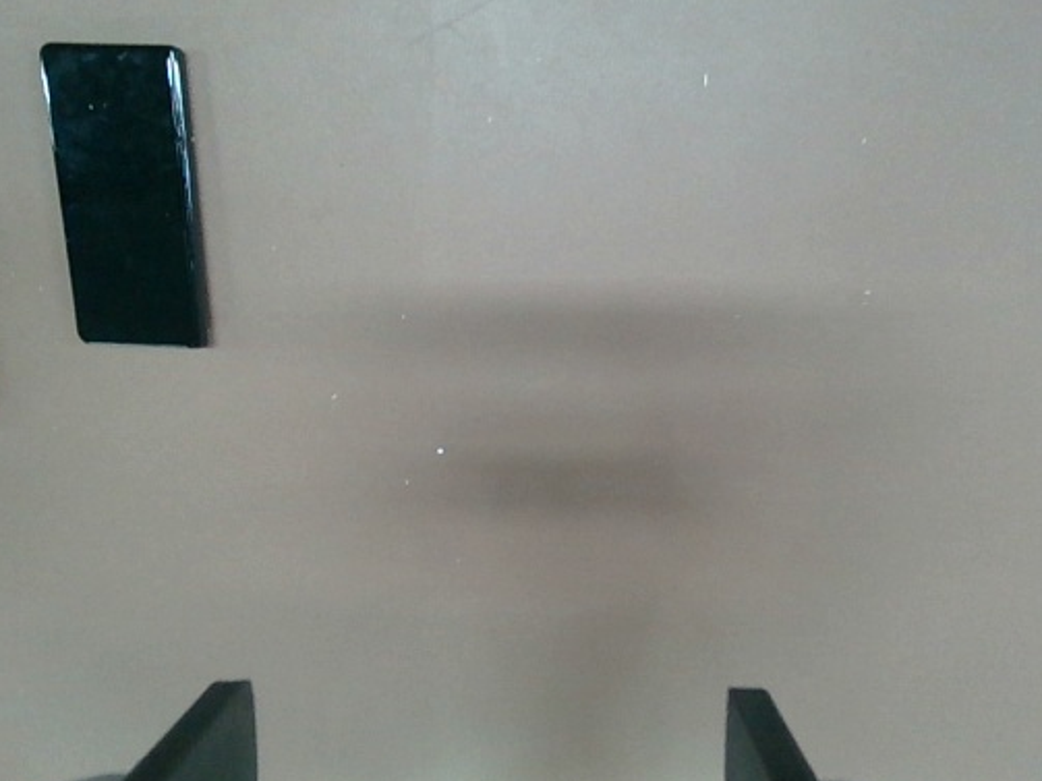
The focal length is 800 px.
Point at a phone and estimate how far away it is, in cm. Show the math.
Location: (117, 98)
Edges: (110, 46), (139, 343)
Apparent size = sqrt((139 - 110)^2 + (343 - 46)^2) = 298 px
Real size ≈ 15.6 cm
Depth = focal length * real size / apparent size = 800 * 15.6 / 298 = 41.9 cm
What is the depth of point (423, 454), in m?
0.478
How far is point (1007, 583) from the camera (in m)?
0.495
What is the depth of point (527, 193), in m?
0.429
